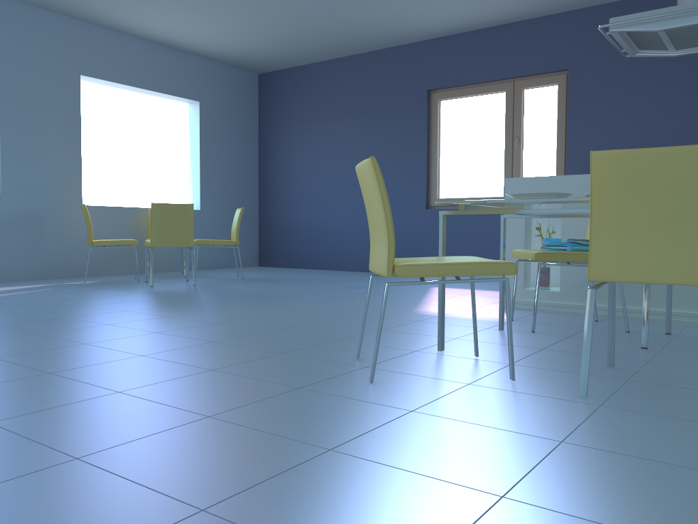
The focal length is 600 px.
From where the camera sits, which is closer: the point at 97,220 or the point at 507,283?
the point at 507,283

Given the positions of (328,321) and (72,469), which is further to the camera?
(328,321)

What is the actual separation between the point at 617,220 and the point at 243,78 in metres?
6.68

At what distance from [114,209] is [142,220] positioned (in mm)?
347

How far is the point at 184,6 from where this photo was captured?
18.0 feet

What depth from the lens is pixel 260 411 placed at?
5.18 ft

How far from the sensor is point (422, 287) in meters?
5.11

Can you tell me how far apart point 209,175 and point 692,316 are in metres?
5.54

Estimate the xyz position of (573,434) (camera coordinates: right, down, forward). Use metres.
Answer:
(0.53, 0.40, 1.42)

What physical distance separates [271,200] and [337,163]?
3.73ft

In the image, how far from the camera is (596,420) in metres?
1.52

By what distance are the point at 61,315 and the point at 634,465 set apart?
9.89ft

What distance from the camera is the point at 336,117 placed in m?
7.14

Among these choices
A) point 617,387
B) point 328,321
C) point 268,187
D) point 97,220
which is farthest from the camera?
point 268,187

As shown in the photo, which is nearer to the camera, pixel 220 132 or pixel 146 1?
pixel 146 1

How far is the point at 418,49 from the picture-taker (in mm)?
6467

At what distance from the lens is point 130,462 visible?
1230 millimetres

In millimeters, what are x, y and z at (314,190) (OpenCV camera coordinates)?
(-420, -869, 7375)

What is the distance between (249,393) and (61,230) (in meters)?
4.78

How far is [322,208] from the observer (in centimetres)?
732

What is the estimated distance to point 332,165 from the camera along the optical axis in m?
7.20

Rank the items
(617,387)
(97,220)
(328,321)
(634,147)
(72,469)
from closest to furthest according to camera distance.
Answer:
(72,469)
(617,387)
(328,321)
(634,147)
(97,220)

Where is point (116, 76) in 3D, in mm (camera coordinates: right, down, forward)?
(-2389, -1899, 6204)
